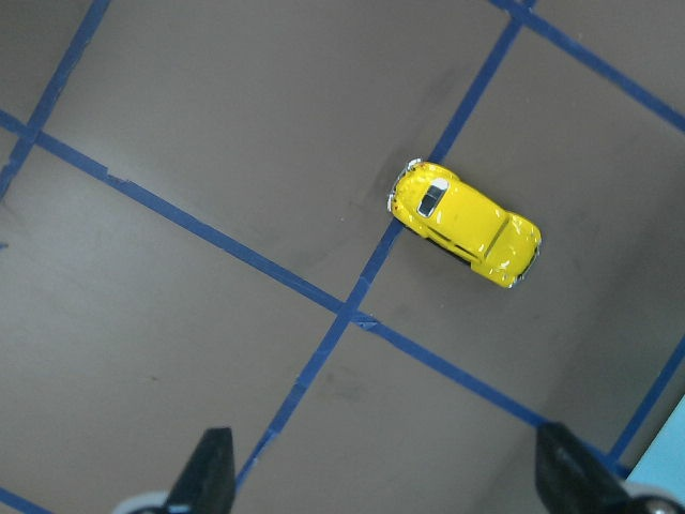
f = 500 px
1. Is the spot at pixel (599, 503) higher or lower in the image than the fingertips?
lower
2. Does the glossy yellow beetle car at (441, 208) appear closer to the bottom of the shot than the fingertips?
no
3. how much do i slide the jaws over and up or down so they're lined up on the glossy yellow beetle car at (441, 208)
right 2.0 inches, up 2.8 inches
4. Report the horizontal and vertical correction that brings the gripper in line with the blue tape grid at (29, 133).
left 8.8 inches, up 4.7 inches
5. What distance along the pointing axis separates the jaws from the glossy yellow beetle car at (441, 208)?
about 6.7 inches
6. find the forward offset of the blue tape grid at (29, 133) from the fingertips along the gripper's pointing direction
about 7.3 inches
